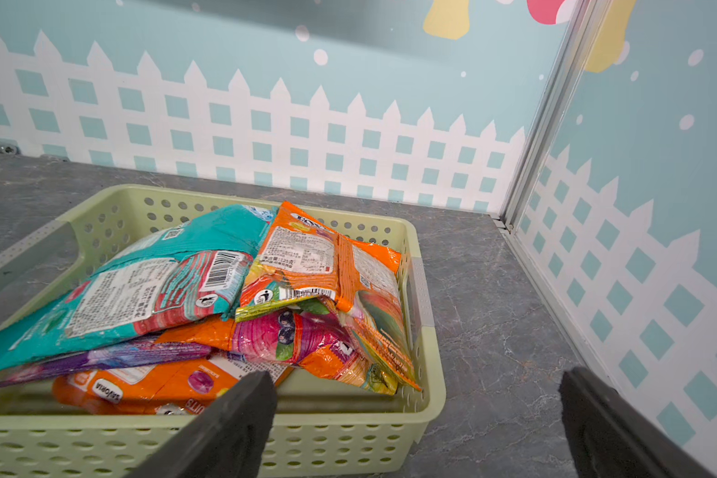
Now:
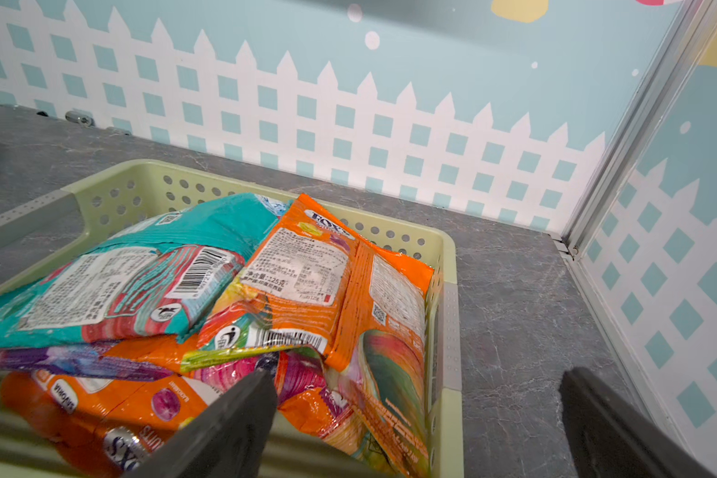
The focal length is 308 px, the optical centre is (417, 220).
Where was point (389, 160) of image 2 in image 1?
[345, 164]
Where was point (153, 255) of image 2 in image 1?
[173, 263]
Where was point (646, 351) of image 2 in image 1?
[567, 295]
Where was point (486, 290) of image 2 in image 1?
[443, 265]
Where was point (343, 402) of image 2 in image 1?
[349, 350]
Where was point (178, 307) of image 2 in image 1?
[215, 296]
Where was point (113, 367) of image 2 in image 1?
[155, 356]
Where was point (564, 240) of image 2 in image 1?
[502, 218]
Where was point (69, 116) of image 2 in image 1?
out of view
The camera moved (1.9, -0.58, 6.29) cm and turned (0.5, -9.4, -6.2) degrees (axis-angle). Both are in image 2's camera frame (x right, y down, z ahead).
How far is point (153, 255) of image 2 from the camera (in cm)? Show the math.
Same point in image 1: (173, 263)
Lens distortion: small
With the camera's turn undone = (173, 263) rotated by (-0.5, 9.4, 6.2) degrees = (243, 240)
Shift in x = 243 - 153 = 90 px
Pixels from centre = 243 - 417 = -174 px
Depth = (focal length · move right - pixels from centre · move ahead) / shift = (308 · 1.9 - (-174) · 6.29) / 90 = (585.2 - (-1094.46)) / 90 = 1679.66 / 90 = 18.7 cm
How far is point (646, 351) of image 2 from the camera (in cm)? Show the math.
Same point in image 1: (567, 295)
Lens distortion: small, but non-square pixels can throw off triangulation
Depth ≈ 38.3 cm
